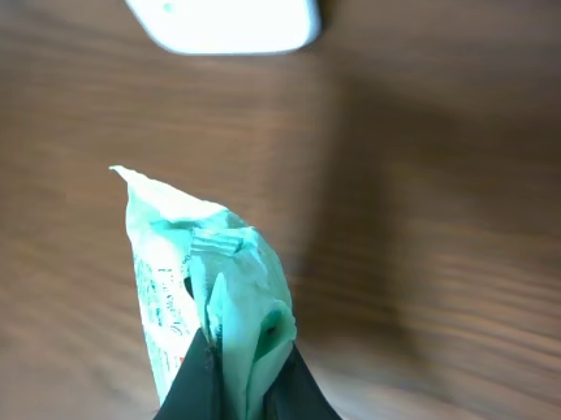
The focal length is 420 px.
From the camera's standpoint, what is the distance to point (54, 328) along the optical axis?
0.239 m

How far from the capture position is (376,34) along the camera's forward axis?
215 millimetres

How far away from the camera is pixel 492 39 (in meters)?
0.202

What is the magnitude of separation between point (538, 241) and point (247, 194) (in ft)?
0.424

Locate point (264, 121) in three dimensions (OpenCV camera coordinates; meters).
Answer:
(-0.009, -0.047, 0.223)

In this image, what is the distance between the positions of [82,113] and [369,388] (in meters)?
0.224

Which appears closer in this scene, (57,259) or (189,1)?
(189,1)

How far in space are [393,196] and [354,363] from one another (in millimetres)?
79

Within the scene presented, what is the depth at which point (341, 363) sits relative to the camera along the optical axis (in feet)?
0.656

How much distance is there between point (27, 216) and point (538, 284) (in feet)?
0.908

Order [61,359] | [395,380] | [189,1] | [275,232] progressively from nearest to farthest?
[189,1] → [395,380] → [275,232] → [61,359]

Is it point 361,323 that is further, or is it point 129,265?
point 129,265

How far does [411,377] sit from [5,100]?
299mm

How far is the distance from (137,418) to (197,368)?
181 millimetres

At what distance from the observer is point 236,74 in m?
0.231

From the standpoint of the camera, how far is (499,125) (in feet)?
0.647

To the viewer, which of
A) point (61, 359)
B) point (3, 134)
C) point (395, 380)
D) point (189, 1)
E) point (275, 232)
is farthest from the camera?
point (3, 134)

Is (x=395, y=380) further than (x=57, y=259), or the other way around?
(x=57, y=259)

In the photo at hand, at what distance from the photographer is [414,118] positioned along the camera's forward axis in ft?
0.675

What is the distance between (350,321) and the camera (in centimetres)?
20.1

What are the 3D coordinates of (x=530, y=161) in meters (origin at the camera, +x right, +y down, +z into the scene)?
(0.105, -0.021, 0.193)

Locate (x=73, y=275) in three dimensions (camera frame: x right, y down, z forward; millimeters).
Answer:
(-124, 39, 240)

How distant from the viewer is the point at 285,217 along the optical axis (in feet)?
0.704
